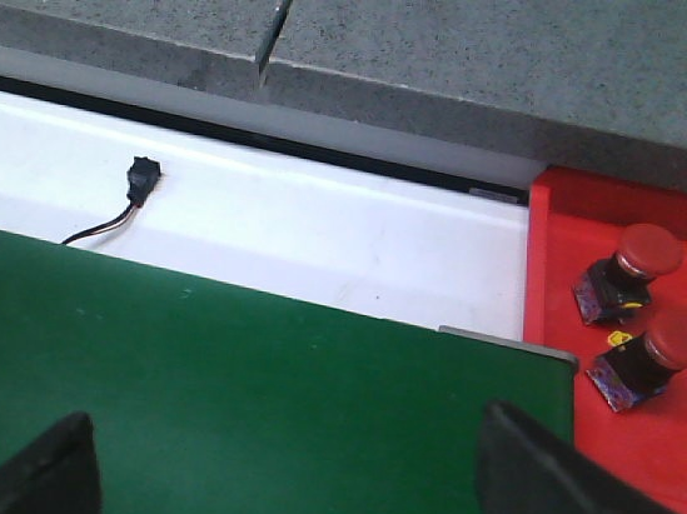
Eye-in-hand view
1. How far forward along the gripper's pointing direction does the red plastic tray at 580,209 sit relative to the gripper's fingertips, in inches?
13.9 inches
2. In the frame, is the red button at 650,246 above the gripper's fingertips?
yes
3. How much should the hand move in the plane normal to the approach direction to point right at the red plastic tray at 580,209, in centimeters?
right: 22.2 centimeters; down: 3.8 centimeters
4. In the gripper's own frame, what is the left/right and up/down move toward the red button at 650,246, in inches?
right: 8.5 inches; down: 1.4 inches
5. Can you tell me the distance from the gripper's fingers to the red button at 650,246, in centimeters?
33.4 centimeters
